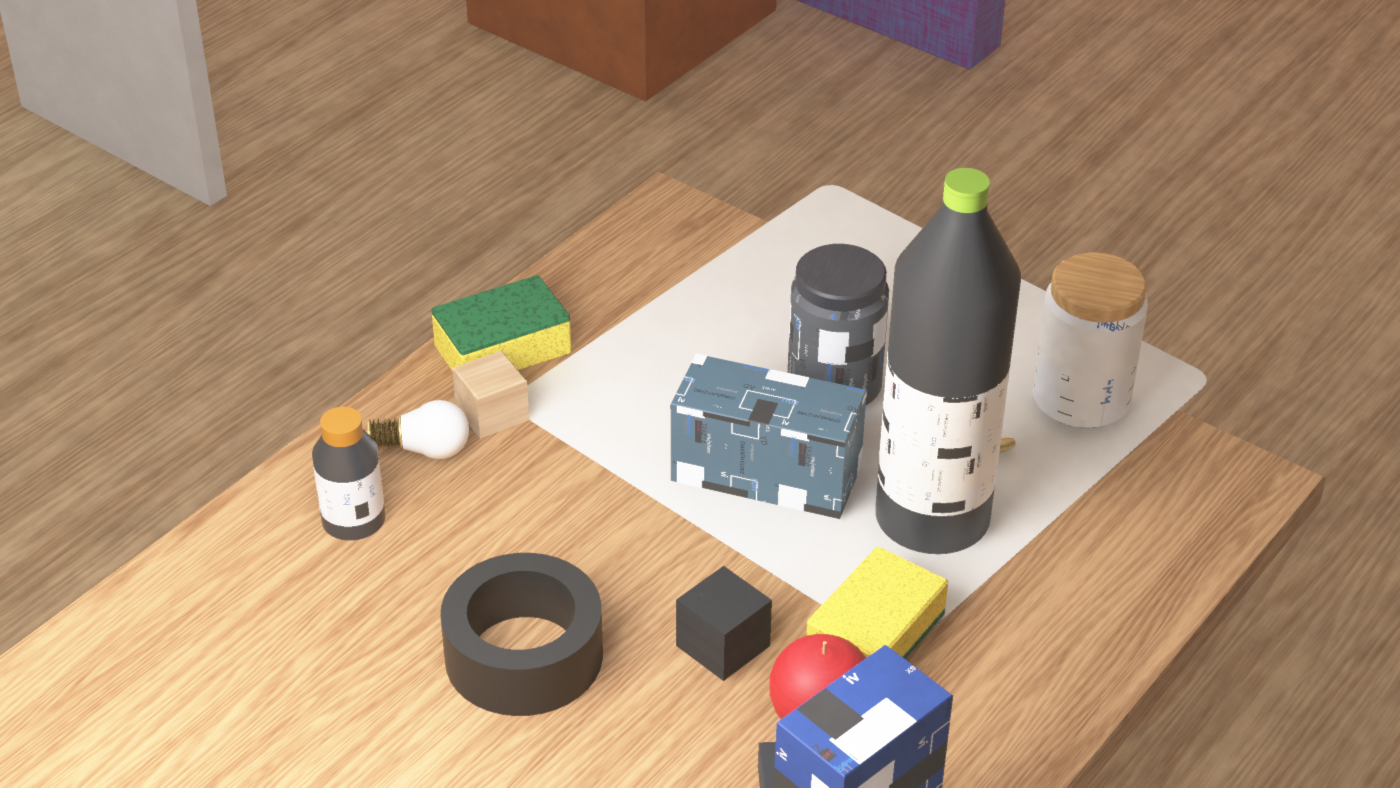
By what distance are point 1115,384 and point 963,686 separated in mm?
309

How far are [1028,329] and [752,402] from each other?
12.27 inches

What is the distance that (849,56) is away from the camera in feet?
11.91

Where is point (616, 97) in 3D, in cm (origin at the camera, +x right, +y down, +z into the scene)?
(-13.0, -46.3, 353.8)

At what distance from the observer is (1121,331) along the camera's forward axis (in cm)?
173.5

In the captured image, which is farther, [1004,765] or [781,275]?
[781,275]

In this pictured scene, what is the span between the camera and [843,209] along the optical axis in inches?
79.67

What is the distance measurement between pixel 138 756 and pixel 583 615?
317 millimetres

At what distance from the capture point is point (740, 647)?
5.228ft

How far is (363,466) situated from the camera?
166.2 cm

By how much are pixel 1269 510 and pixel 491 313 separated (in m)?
0.64

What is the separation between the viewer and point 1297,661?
2653 millimetres

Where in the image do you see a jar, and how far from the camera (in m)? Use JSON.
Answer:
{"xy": [1090, 340], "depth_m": 1.739}

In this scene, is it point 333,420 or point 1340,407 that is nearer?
point 333,420

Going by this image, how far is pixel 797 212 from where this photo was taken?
6.626 ft

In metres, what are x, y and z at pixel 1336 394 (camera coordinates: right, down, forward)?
(0.847, 0.001, 3.014)

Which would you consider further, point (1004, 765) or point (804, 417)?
point (804, 417)

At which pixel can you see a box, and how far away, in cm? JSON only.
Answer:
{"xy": [767, 435], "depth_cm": 169.1}

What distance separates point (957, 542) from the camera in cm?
169.1
